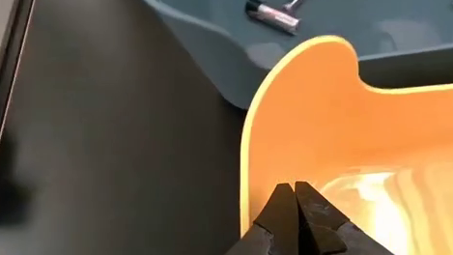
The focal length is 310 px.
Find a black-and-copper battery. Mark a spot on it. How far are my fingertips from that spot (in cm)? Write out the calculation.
Where the fingertips would meet: pixel (286, 198), depth ≈ 10.9 cm
Black-and-copper battery: pixel (259, 11), depth ≈ 26.4 cm
Forward = object depth - fingertip depth = 26.4 - 10.9 = 15.5 cm
Right of the fingertips ≈ -0.8 cm
Down from the fingertips ≈ -13.1 cm
Distance = √(forward² + right² + down²) = √(15.5² + (-0.8)² + (-13.1)²) = 20.3 cm
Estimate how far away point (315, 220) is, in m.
0.075
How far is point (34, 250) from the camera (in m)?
0.222
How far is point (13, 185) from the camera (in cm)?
24.4
